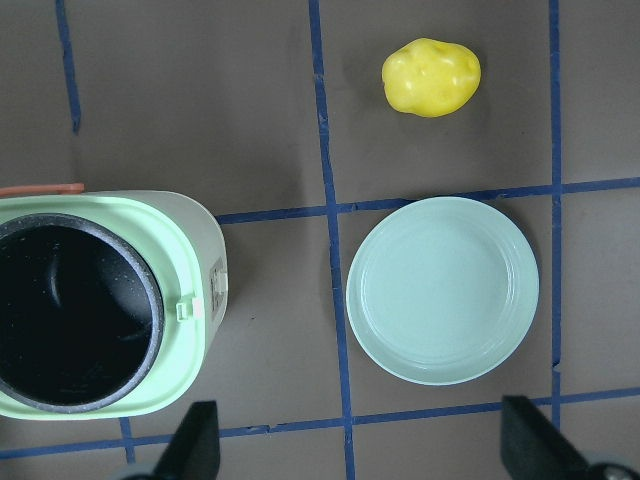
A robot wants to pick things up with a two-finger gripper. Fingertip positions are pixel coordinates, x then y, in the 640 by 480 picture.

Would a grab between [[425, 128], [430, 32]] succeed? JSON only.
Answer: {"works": true}

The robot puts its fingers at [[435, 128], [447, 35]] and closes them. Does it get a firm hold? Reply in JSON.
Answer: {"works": true}

